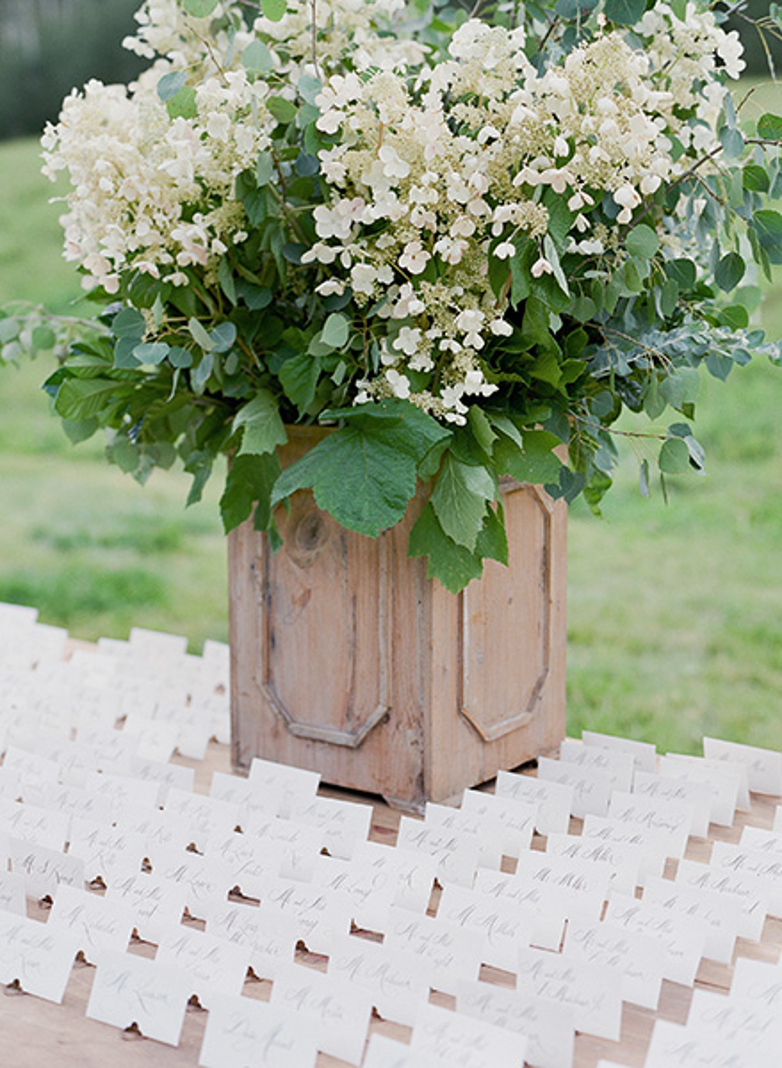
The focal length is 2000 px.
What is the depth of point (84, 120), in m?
2.123
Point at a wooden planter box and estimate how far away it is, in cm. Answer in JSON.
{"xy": [396, 654], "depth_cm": 218.3}
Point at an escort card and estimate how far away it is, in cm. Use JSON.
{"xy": [576, 990], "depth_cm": 171.6}
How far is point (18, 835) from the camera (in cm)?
201.2
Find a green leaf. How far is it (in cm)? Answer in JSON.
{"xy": [462, 499], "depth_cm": 202.8}
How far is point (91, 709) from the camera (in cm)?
243.9
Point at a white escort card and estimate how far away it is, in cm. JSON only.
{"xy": [139, 995], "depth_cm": 172.7}
